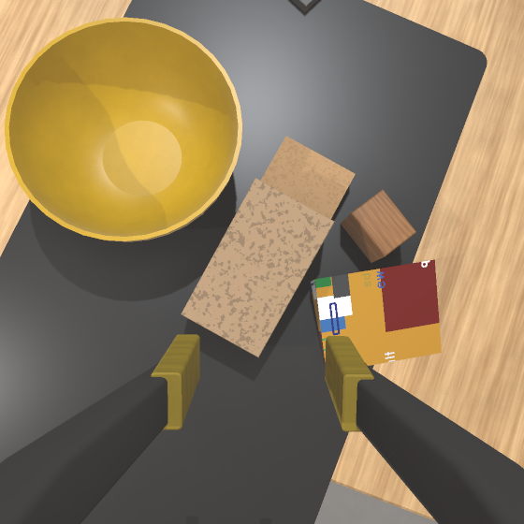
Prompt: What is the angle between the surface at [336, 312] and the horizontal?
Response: 18°

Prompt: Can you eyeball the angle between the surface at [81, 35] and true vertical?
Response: 9°

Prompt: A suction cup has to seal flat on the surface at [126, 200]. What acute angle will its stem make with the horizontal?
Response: 75°

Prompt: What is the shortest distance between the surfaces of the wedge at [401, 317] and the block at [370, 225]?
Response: 0.7 centimetres

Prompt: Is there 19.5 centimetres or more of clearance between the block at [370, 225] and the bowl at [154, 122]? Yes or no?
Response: No

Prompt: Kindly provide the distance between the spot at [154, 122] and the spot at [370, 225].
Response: 19.2 centimetres

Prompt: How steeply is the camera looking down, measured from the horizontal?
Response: 82°

